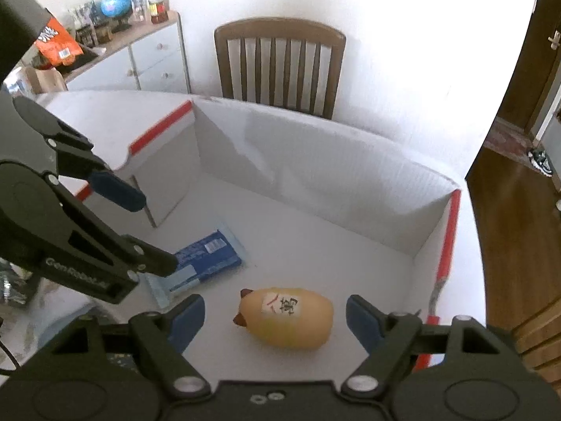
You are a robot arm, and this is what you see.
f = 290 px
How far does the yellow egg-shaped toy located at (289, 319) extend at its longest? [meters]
I make the yellow egg-shaped toy located at (289, 319) about 0.069 meters.
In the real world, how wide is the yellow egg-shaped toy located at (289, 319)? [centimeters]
Something like 4.5 centimeters.
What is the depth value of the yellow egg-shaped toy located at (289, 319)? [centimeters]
It's about 19.7 centimeters away.
